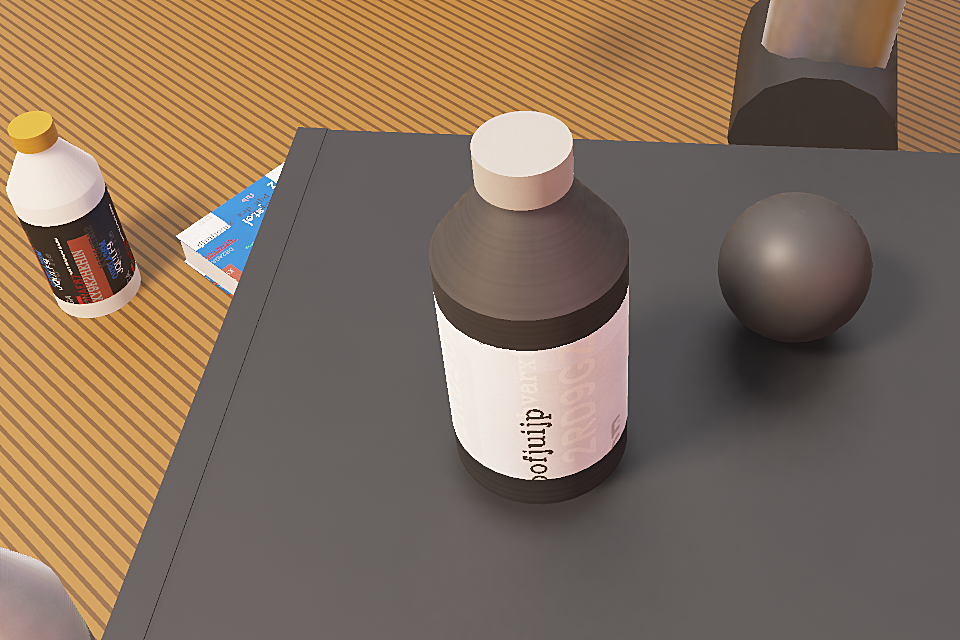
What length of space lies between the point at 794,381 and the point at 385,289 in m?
0.170

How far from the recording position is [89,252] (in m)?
0.911

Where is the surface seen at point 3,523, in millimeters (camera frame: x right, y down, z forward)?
(-309, 132, 833)

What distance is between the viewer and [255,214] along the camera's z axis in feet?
3.204

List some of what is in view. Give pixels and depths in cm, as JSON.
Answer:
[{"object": "bottle", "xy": [69, 220], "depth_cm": 88.6}]

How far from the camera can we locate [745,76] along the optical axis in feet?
2.798

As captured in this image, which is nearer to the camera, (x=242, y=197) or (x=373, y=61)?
(x=242, y=197)

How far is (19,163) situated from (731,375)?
0.574 m

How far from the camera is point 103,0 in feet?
4.092

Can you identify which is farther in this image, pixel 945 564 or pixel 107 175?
pixel 107 175

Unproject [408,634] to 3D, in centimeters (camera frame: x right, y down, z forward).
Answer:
(-2.4, 10.4, 42.4)

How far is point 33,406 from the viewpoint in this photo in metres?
0.899

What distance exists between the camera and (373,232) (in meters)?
0.558

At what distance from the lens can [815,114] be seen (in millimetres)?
823

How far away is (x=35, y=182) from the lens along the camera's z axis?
34.22 inches

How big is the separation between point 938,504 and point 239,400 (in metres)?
0.260

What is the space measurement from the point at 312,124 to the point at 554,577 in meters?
0.723

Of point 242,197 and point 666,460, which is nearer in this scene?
point 666,460
